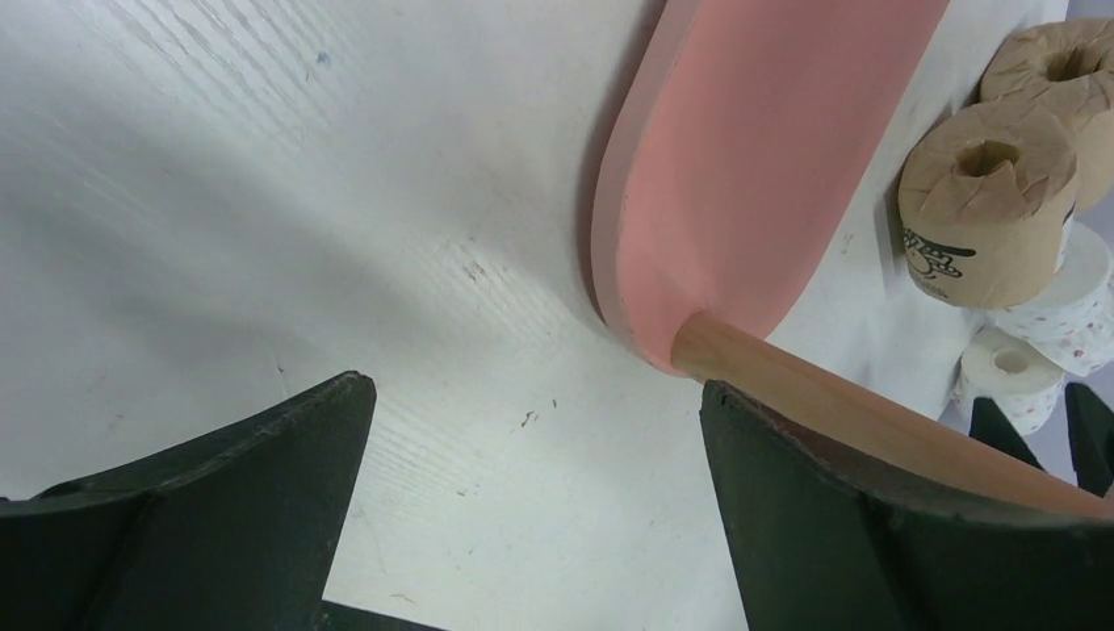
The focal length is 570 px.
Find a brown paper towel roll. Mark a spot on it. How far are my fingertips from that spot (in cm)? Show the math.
Where the fingertips would meet: at (534, 387), depth ≈ 14.9 cm
Brown paper towel roll: at (988, 187), depth ≈ 37.3 cm
Ahead = object depth - fingertip depth = 37.3 - 14.9 = 22.4 cm
Right of the fingertips ≈ 29.4 cm
Down from the fingertips ≈ -10.7 cm
Distance = √(ahead² + right² + down²) = √(22.4² + 29.4² + (-10.7)²) = 38.5 cm
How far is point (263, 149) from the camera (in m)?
0.15
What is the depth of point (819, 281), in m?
0.40
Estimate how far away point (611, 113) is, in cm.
22.6
